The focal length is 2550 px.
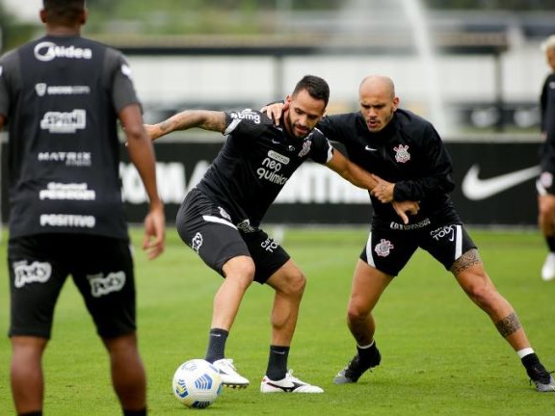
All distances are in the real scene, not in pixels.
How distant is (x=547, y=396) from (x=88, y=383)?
3.34 m

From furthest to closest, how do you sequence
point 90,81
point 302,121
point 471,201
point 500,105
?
point 500,105 → point 471,201 → point 302,121 → point 90,81

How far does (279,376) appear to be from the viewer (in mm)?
17453

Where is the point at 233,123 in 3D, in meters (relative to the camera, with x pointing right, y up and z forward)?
(-0.30, 0.57, 17.26)

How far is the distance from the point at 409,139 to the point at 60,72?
18.6 ft

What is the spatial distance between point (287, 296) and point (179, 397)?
6.61ft

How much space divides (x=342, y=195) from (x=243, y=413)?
2648cm

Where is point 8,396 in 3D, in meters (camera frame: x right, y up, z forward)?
(-1.79, -1.25, 16.96)

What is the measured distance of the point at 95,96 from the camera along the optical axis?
40.4 feet

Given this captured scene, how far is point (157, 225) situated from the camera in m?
12.5

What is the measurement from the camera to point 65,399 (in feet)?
55.1

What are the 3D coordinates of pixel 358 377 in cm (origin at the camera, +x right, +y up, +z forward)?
(59, -122, 1846)

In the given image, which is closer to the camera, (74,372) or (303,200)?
(74,372)

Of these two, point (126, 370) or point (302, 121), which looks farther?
point (302, 121)

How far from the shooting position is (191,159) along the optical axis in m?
42.6

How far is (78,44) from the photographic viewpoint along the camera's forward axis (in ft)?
40.6

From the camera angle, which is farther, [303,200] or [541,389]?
[303,200]

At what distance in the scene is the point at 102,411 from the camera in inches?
621

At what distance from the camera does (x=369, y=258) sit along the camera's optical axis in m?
18.3

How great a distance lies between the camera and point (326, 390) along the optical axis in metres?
17.7

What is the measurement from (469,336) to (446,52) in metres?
48.4

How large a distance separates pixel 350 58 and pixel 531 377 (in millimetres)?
51151

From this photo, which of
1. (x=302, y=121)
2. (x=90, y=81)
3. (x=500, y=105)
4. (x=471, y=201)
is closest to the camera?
(x=90, y=81)
